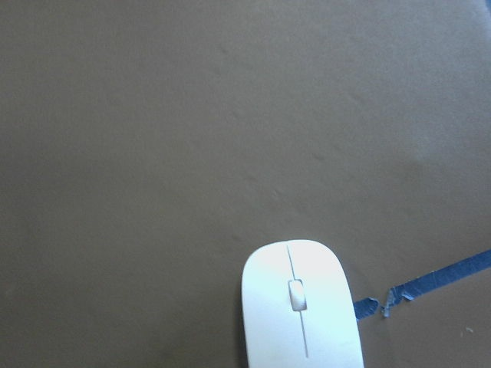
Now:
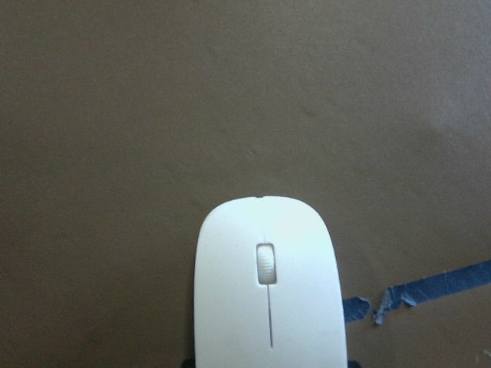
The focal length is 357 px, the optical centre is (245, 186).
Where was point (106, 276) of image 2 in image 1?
[172, 303]
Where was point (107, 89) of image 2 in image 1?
[156, 153]
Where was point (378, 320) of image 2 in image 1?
[386, 314]
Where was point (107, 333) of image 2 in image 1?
[178, 347]
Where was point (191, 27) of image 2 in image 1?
[218, 95]
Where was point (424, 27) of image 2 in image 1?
[402, 80]
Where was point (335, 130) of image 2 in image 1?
[340, 169]
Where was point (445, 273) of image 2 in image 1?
[433, 272]
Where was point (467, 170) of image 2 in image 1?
[443, 191]
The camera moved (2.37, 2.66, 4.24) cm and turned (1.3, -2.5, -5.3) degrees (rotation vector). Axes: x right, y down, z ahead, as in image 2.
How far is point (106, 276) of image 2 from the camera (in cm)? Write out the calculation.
Same point in image 1: (172, 303)
Lens distortion: small
With the camera's turn undone = (172, 303) rotated by (-1.3, 2.5, 5.3) degrees = (177, 304)
Shift in x = 177 - 106 = 71 px
Pixels from centre = 177 - 245 = -68 px
Depth = (focal length · move right - pixels from centre · move ahead) / shift = (357 · 2.37 - (-68) · 4.24) / 71 = (846.09 - (-288.32)) / 71 = 1134.41 / 71 = 16.0 cm
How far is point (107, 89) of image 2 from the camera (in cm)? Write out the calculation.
Same point in image 1: (156, 153)
Lens distortion: small
With the camera's turn undone = (156, 153) rotated by (-1.3, 2.5, 5.3) degrees = (176, 154)
Shift in x = 176 - 107 = 69 px
Pixels from centre = 176 - 245 = -69 px
Depth = (focal length · move right - pixels from centre · move ahead) / shift = (357 · 2.37 - (-69) · 4.24) / 69 = (846.09 - (-292.56)) / 69 = 1138.65 / 69 = 16.5 cm
